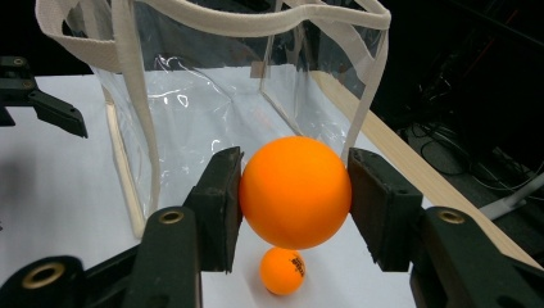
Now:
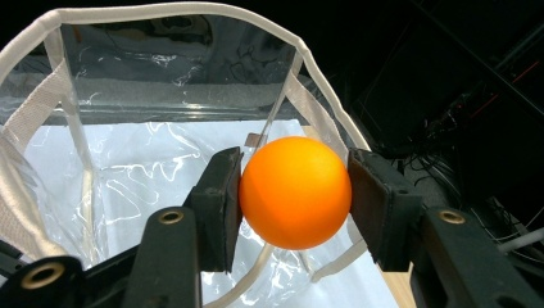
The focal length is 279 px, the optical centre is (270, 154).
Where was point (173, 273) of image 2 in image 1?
on the gripper
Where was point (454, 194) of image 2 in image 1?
[461, 154]
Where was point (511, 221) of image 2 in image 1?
[523, 171]
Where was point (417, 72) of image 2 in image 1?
[403, 37]
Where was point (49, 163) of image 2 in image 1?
[73, 100]
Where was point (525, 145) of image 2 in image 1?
[521, 89]
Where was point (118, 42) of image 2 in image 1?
out of view
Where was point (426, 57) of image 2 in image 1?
[409, 20]
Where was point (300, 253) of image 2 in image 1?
hidden
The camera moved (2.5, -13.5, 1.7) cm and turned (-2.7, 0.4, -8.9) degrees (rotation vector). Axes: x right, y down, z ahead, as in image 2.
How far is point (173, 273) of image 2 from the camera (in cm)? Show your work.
In image 1: it moves with the camera, so can't triangulate
Estimated depth ≈ 5.2 cm
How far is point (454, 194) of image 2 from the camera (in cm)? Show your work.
In image 1: (461, 154)
Lens distortion: small
Without the rotation = (461, 154) rotated by (2.7, -0.4, 8.9) degrees = (457, 170)
Disparity in y = 170 - 194 = -24 px
Pixels from centre = 170 - 154 = 16 px
Depth = (focal length * move down - pixels from centre * move ahead) / disparity = (279 * (-13.5) - 16 * 1.7) / (-24) = (-3766.5 - 27.2) / (-24) = -3793.7 / (-24) = 158.1 cm
